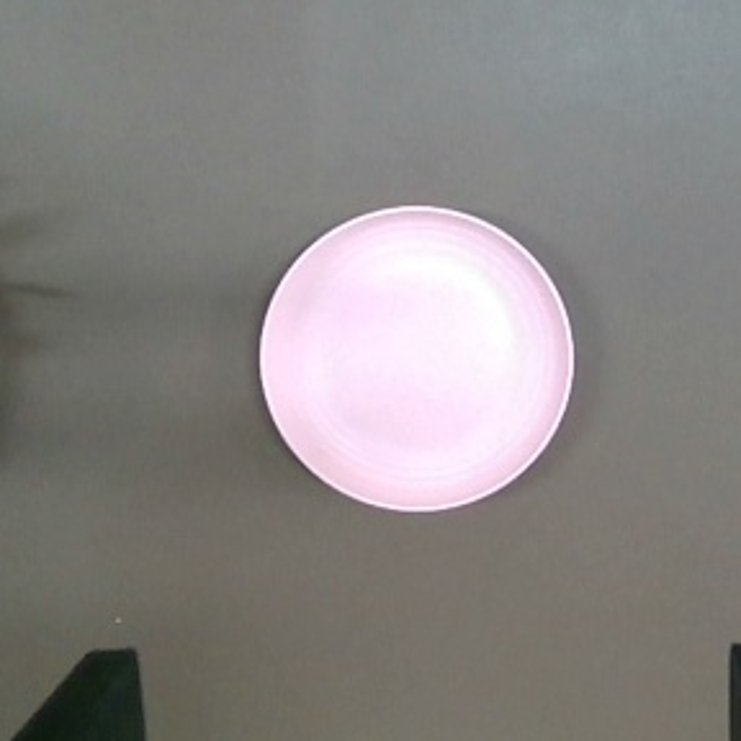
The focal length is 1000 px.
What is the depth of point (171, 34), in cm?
61.6
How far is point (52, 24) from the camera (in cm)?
61.2
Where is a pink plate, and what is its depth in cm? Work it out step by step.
Pixel: (415, 358)
Endpoints: (258, 358), (572, 358)
Apparent size = 572 - 258 = 314 px
Physical size ≈ 19.9 cm
Distance from the camera = focal length × physical size / apparent size = 1000 × 19.9 / 314 = 63.4 cm
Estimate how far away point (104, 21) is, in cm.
61.3
